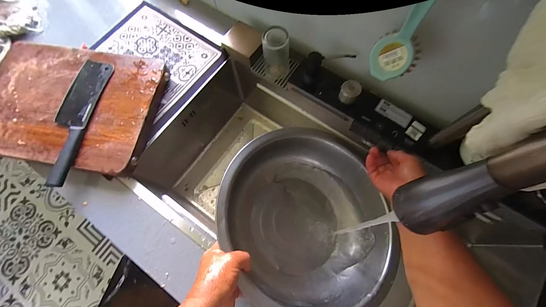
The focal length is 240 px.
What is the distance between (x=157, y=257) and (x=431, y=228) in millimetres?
446

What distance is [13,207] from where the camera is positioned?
132.0 centimetres

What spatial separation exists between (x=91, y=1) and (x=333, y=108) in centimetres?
100.1

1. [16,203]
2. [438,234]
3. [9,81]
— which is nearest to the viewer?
[438,234]

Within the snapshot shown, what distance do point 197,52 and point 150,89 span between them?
0.15 m

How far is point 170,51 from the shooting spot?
608 millimetres

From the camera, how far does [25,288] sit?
46.76 inches

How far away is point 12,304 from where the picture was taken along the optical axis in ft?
3.85

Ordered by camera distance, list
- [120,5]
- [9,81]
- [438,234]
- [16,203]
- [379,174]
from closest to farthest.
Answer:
[438,234], [379,174], [9,81], [120,5], [16,203]

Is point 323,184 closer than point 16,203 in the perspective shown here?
Yes

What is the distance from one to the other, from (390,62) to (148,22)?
606 mm

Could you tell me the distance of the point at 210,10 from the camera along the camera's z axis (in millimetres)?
645

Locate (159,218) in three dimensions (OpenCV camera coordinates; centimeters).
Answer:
(-22.0, 12.6, 47.4)

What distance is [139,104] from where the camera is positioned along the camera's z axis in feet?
1.72

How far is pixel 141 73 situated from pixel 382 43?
49.3 cm

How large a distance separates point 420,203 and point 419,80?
49.5 cm

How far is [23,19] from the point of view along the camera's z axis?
621 mm

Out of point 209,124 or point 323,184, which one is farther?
point 209,124

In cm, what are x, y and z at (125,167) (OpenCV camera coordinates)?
(-29.1, 2.7, 48.1)

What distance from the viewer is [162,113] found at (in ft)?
1.82

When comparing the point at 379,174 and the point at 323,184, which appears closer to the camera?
the point at 379,174

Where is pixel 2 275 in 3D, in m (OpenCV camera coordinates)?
(-1.337, 0.605, 1.206)

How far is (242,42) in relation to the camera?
60.6 centimetres
